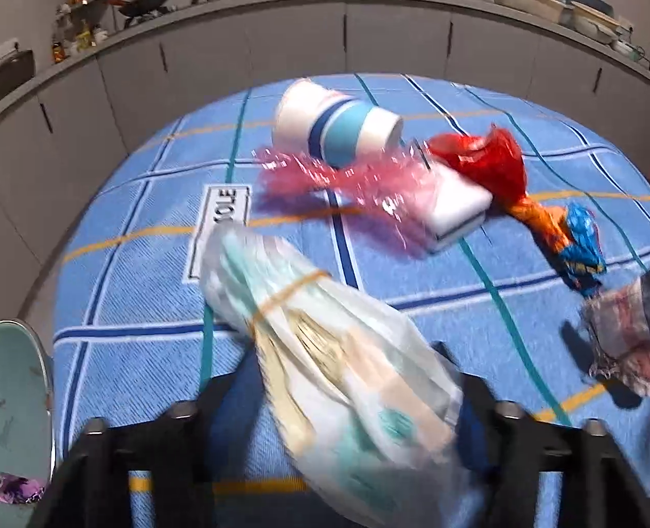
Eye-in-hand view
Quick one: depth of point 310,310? About 11.8 centimeters
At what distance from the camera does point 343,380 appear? About 10.3 centimeters
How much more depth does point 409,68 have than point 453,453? About 104.7 centimeters
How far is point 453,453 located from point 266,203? About 19.3 centimeters
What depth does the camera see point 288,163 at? About 19.9 centimeters
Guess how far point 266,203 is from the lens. About 22.3 centimeters
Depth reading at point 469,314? About 15.5 centimeters
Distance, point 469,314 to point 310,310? About 9.0 centimeters
